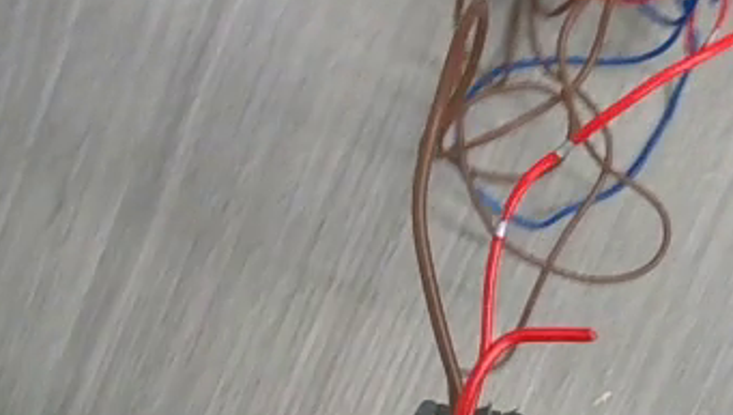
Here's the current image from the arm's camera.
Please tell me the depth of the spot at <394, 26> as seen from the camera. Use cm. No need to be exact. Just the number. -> 26
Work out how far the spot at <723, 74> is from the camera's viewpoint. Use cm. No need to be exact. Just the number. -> 27
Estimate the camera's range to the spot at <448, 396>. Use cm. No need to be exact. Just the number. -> 27
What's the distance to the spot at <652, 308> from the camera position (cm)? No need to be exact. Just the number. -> 27
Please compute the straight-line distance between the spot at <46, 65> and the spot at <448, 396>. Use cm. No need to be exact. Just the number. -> 14
